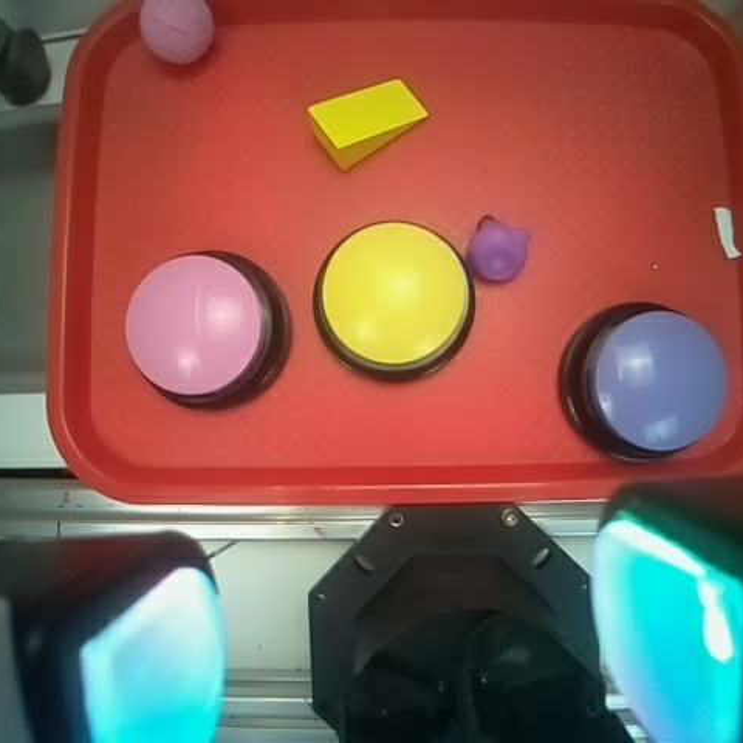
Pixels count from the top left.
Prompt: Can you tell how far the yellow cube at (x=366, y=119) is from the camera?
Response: The camera is 27.5 centimeters from the yellow cube at (x=366, y=119).

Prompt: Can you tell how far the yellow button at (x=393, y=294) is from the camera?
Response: The camera is 24.9 centimeters from the yellow button at (x=393, y=294).

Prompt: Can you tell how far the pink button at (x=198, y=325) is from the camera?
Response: The camera is 24.7 centimeters from the pink button at (x=198, y=325).

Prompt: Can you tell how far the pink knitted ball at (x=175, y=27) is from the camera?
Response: The camera is 26.0 centimeters from the pink knitted ball at (x=175, y=27).

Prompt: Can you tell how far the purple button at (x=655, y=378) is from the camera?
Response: The camera is 25.0 centimeters from the purple button at (x=655, y=378).

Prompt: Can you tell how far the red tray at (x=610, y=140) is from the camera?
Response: The camera is 29.2 centimeters from the red tray at (x=610, y=140).

